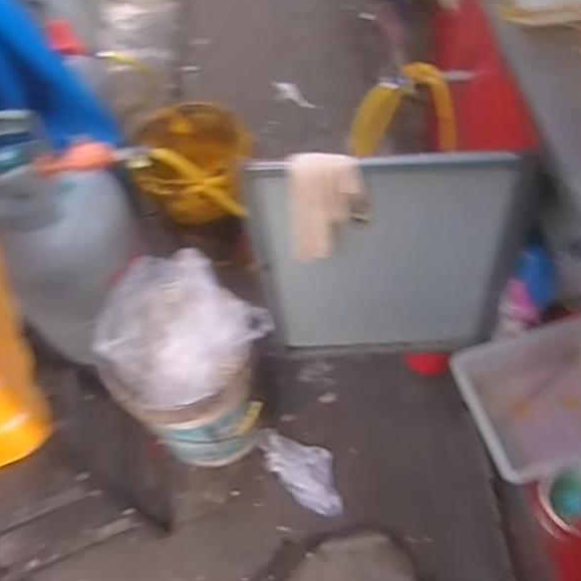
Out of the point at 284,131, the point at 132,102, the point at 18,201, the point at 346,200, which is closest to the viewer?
the point at 346,200

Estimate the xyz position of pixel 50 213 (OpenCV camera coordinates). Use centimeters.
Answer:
(-45.4, -14.9, 123.5)

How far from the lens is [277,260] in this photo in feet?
3.708

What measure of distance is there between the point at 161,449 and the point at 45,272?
476mm

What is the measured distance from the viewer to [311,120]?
220.9 cm

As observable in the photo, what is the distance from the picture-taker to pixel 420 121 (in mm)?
1926

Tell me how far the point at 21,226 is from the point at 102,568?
2.342 ft

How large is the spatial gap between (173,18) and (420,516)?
2152mm

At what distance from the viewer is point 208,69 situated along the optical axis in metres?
2.432

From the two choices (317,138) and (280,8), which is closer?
(317,138)

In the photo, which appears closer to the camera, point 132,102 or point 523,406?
point 523,406

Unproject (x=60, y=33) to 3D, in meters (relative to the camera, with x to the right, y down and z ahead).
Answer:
(-0.524, -0.594, 1.468)

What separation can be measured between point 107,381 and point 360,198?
0.615 m

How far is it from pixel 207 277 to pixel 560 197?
724 millimetres

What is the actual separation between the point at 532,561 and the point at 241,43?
6.878ft

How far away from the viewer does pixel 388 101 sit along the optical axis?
1.259 meters

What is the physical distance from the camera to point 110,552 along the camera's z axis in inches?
53.37

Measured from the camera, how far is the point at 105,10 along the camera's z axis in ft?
8.293

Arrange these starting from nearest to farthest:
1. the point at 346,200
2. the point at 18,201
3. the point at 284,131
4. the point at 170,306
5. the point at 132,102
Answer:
the point at 346,200
the point at 18,201
the point at 170,306
the point at 132,102
the point at 284,131

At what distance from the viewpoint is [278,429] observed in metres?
1.465

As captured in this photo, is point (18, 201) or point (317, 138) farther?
point (317, 138)

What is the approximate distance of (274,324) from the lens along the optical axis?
4.255 feet

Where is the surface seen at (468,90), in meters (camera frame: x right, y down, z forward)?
(0.357, -0.400, 1.199)
